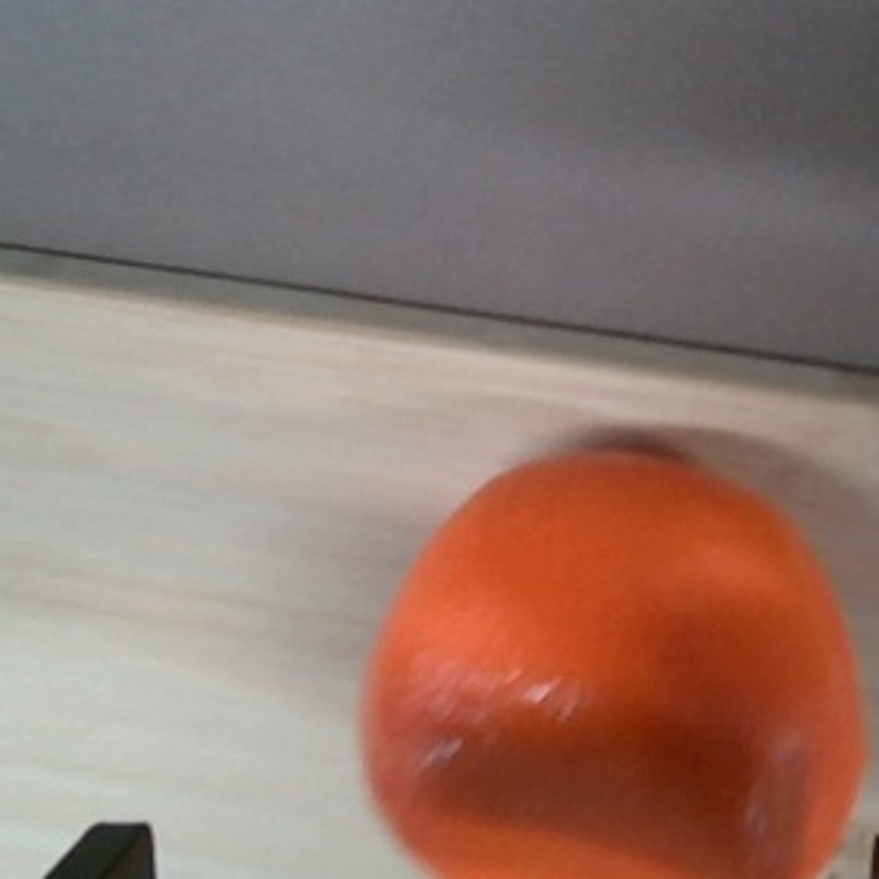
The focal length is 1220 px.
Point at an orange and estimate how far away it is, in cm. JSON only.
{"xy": [614, 727], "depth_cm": 15.6}
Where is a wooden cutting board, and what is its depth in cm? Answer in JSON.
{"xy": [64, 539], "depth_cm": 22.6}
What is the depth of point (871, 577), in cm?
20.8
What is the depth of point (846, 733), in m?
0.171
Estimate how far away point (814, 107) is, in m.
0.190
